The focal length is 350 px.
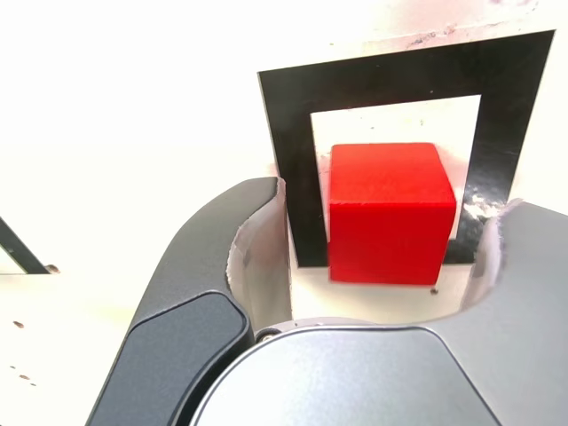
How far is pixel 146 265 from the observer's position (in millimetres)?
211

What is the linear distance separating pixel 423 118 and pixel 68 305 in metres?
0.267

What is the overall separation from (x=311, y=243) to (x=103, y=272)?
139 millimetres

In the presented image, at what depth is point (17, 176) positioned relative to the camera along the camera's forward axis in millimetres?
179

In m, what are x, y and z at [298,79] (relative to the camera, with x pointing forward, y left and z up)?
(0.128, -0.006, 0.050)

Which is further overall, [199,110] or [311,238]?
[311,238]

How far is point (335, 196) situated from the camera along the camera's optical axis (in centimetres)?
11.6

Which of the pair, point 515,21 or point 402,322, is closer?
point 515,21

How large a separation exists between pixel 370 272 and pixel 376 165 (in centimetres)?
4.0

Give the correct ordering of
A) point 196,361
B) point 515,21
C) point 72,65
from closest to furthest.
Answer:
1. point 196,361
2. point 515,21
3. point 72,65

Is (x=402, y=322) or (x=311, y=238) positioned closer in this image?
(x=311, y=238)

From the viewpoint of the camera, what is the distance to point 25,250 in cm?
21.9

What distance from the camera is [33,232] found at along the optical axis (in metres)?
0.207

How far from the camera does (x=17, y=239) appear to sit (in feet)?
0.699

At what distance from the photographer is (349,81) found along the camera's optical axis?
0.126m

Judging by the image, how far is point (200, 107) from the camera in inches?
5.56

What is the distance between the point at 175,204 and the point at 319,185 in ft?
0.243

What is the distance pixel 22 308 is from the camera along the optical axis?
26.7 cm

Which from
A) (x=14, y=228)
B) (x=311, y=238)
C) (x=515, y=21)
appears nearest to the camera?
(x=515, y=21)

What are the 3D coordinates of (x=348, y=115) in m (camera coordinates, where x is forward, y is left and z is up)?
(0.135, -0.026, 0.038)

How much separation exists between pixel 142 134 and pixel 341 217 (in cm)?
9.7

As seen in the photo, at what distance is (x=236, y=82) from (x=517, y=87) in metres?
0.101

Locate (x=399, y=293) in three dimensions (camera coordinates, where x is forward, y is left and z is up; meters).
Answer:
(0.195, -0.067, -0.045)
